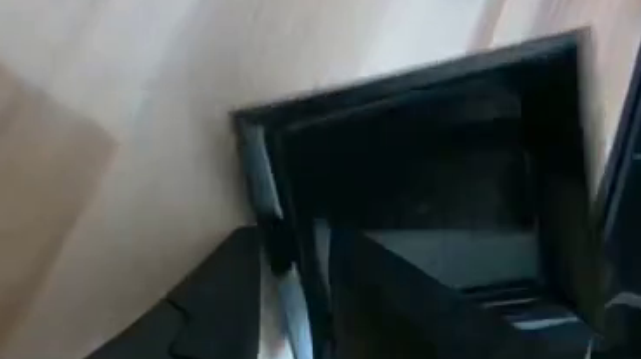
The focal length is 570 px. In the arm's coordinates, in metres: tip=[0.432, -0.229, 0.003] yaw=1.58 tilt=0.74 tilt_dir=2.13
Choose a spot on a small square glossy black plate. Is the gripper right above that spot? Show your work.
Small square glossy black plate: at (433, 170)
Where the gripper would land: (294, 255)
Error right in the picture ~ 0.028 m
Error up in the picture ~ 0.017 m
Picture right, in the arm's axes = (cos(yaw), sin(yaw)) = (cos(1.58), sin(1.58)) = (-0.009, 1.000)
Picture up, in the arm's axes = (-sin(yaw), cos(yaw)) = (-1.000, -0.009)
Move = error right * picture right + error up * picture up = 0.028 * (-0.009, 1.000) + 0.017 * (-1.000, -0.009) = (-0.017, 0.028) m
Goal = tip + move = (0.432, -0.229) + (-0.017, 0.028) = (0.415, -0.201) m
Length of the move = sqrt((-0.017)**2 + 0.028**2) = 0.033 m
Lined up (within 0.02 m)? 0.033 >= 0.02, so no
